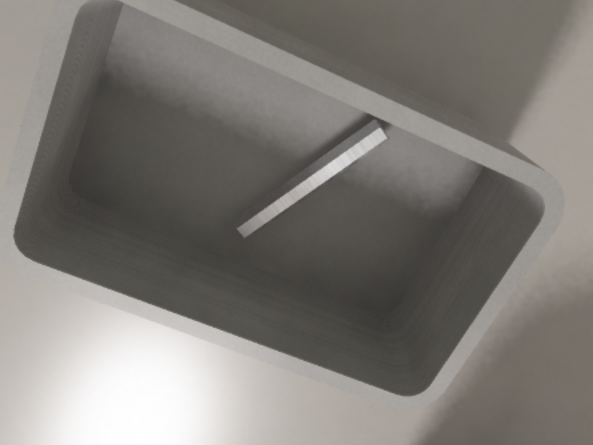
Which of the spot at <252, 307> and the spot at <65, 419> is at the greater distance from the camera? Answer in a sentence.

The spot at <65, 419> is deeper.

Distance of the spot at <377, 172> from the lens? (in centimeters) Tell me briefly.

Around 20.3 cm.

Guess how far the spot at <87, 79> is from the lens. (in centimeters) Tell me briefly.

Approximately 17.2 cm.

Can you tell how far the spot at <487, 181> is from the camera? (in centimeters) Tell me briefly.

About 19.7 cm.

